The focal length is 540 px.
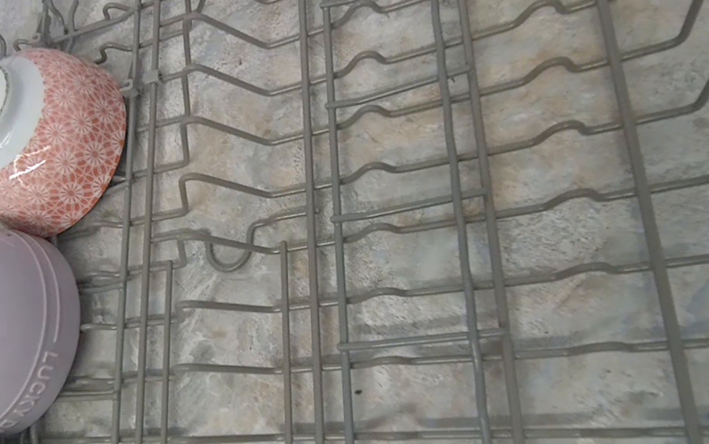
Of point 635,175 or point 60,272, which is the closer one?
point 635,175

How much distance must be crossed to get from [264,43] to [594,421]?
240 millimetres

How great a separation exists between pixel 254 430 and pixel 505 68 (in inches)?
8.02

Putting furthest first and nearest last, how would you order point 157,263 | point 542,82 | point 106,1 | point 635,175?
point 106,1 > point 157,263 > point 542,82 > point 635,175

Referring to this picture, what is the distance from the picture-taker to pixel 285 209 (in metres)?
0.289

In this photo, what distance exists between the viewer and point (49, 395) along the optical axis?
0.889ft

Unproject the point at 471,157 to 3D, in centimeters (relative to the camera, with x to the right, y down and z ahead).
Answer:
(5.1, -2.7, 26.5)

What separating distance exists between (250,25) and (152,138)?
8.7cm

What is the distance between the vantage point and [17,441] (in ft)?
0.948

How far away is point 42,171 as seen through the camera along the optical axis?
286mm

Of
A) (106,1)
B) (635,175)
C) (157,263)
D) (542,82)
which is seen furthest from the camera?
(106,1)

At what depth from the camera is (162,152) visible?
1.056 feet

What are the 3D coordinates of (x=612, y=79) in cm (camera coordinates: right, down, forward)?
(10.6, -5.5, 25.4)

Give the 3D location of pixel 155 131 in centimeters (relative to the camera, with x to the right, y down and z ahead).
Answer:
(-12.5, -5.2, 32.5)

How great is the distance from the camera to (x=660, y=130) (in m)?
0.251

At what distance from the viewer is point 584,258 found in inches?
9.58

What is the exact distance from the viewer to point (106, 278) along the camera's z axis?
1.004 feet

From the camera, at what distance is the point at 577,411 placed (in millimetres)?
227

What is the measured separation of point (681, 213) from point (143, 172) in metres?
0.270

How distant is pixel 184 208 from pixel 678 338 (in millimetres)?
231

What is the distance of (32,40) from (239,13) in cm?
15.7

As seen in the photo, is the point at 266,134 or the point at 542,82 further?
the point at 266,134

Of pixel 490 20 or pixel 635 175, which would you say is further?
pixel 490 20
